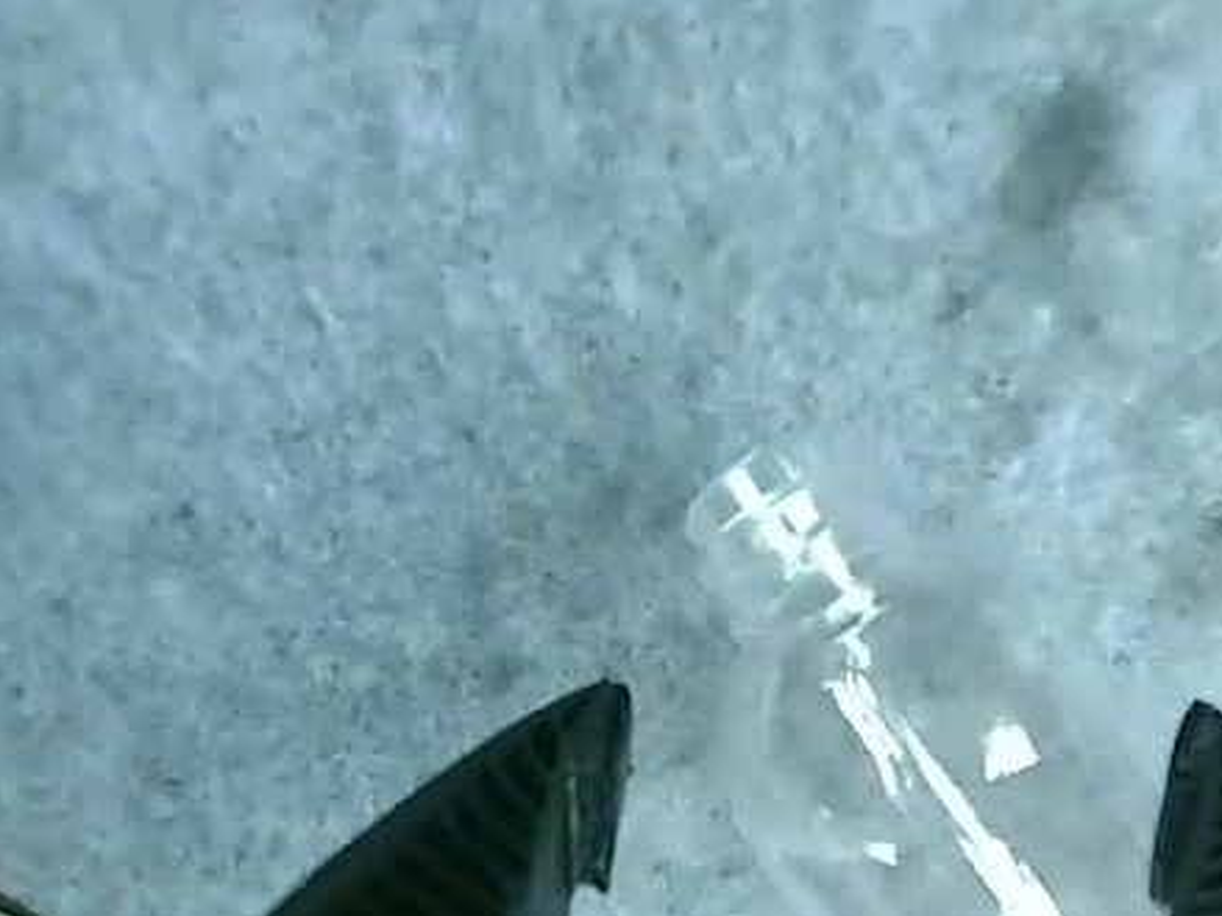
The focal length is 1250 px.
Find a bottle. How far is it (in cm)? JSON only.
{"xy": [939, 819], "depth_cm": 15.7}
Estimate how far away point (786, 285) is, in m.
0.129
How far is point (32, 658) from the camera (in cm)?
15.2
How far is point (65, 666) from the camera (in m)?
0.153
